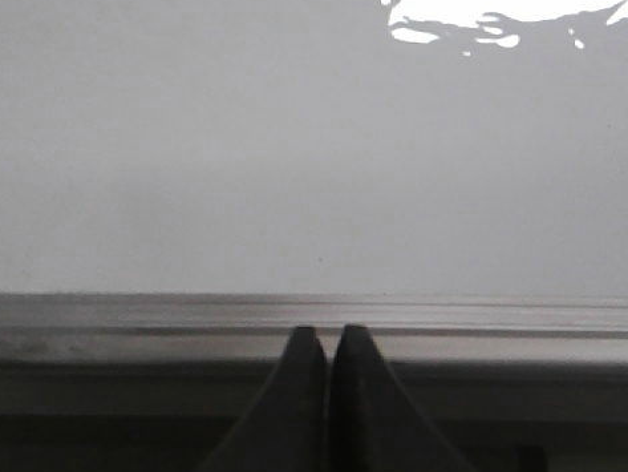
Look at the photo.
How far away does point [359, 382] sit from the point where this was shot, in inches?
It's about 3.7in away.
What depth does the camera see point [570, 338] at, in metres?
0.179m, roughly.
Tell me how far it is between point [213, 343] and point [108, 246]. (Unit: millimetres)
Roughly 44mm.
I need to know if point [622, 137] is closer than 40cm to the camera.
yes
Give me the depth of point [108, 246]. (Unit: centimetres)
19.6cm from the camera.
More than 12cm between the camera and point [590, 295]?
yes
